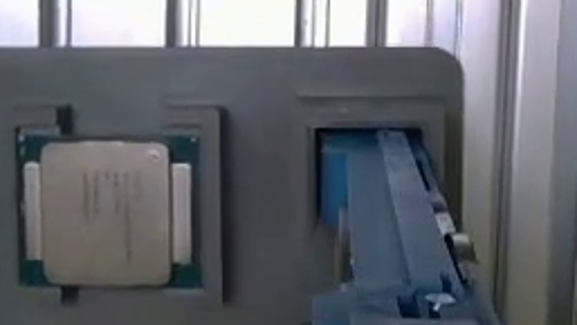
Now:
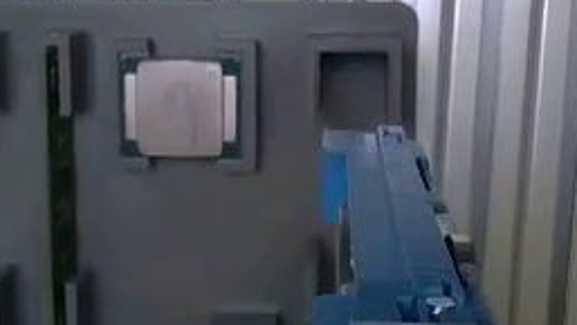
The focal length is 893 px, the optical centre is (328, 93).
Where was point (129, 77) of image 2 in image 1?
[30, 166]
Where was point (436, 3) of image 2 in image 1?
[489, 49]
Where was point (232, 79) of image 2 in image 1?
[185, 168]
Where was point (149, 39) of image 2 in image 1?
[64, 108]
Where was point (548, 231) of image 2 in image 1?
out of view
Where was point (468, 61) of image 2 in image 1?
[537, 135]
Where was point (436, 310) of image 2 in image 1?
on the gripper
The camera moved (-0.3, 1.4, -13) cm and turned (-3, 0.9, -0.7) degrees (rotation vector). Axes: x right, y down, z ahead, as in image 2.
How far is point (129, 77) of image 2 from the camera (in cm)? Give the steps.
In image 1: (30, 166)
Lens distortion: small
Without the rotation = (30, 166) rotated by (3, -0.9, 0.7) degrees = (15, 116)
Parallax in x = 15 − 129 = -114 px
Pixels from centre = 15 − 328 = -313 px
Depth = (focal length × move right − pixels from centre × move ahead) / parallax = (893 × (-0.3) − (-313) × (-13)) / (-114) = (-267.9 − 4069) / (-114) = -4336.9 / (-114) = 38.0 cm
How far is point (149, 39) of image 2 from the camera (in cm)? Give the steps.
In image 1: (64, 108)
Lens distortion: small
Without the rotation = (64, 108) rotated by (3, -0.9, 0.7) degrees = (49, 58)
Parallax in x = 49 − 149 = -100 px
Pixels from centre = 49 − 328 = -279 px
Depth = (focal length × move right − pixels from centre × move ahead) / parallax = (893 × (-0.3) − (-279) × (-13)) / (-100) = (-267.9 − 3627) / (-100) = -3894.9 / (-100) = 38.9 cm
